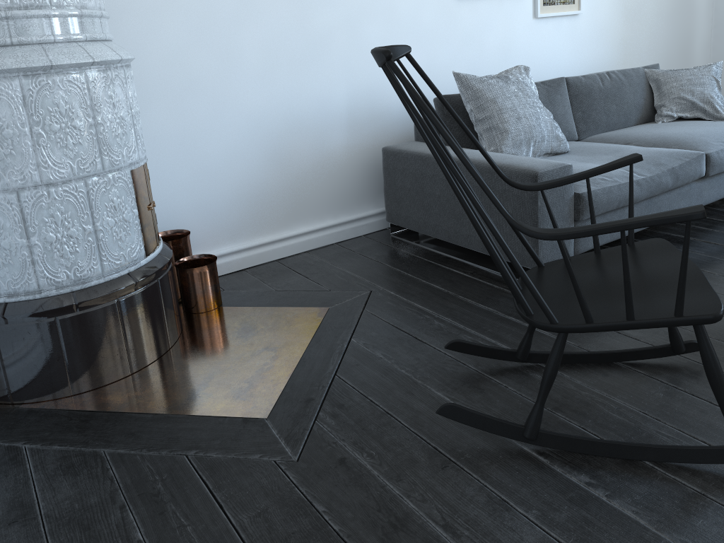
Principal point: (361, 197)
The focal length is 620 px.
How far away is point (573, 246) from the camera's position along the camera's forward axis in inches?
101

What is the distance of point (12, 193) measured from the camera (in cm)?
183

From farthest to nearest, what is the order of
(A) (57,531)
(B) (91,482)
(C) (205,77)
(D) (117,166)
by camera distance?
1. (C) (205,77)
2. (D) (117,166)
3. (B) (91,482)
4. (A) (57,531)

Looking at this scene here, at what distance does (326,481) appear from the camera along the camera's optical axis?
1505 millimetres

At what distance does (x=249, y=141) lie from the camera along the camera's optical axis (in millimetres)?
2933

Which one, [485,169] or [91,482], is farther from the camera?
[485,169]

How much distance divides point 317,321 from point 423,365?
0.53m

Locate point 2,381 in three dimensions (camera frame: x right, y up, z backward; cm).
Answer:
(-112, -58, -195)

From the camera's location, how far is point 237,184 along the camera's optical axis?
2.93 metres

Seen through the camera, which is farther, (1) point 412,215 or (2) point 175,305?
(1) point 412,215

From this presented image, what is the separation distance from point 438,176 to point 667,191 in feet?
3.55

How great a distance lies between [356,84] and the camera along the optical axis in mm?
3216

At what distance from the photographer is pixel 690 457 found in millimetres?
1447

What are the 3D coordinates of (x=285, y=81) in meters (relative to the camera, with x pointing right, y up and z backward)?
(-0.37, 0.55, -2.99)

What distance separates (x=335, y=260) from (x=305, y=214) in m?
0.31

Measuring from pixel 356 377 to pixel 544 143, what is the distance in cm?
162

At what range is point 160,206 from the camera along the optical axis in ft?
9.01

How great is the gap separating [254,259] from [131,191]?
40.2 inches

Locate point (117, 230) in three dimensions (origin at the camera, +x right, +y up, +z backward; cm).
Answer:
(-80, -11, -203)

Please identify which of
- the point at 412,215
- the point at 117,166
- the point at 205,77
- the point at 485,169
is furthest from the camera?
the point at 412,215

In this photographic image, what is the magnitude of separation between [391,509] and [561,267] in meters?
0.81

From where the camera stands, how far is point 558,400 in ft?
5.73

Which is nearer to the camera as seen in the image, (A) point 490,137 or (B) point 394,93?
(A) point 490,137
